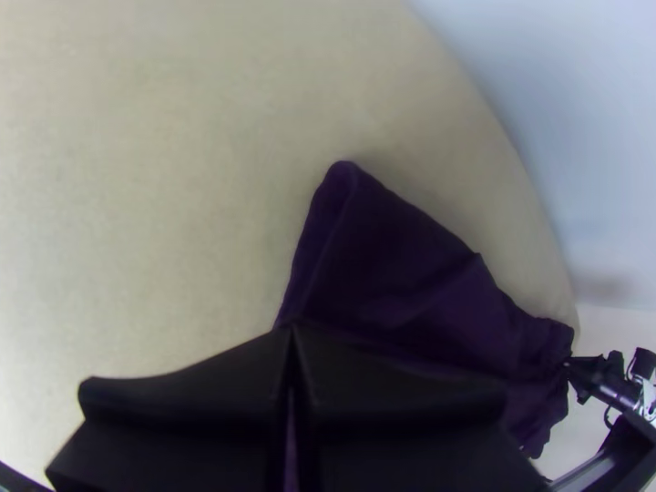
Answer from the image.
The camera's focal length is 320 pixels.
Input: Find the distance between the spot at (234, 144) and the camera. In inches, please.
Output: 5.4 inches
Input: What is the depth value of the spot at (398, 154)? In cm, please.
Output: 19.9 centimeters
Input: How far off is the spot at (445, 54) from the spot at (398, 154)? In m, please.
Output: 0.146 meters
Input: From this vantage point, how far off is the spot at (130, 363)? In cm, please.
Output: 11.2 centimeters
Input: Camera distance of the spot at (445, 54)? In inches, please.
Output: 9.6 inches
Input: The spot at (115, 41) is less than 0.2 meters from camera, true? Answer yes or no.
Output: Yes
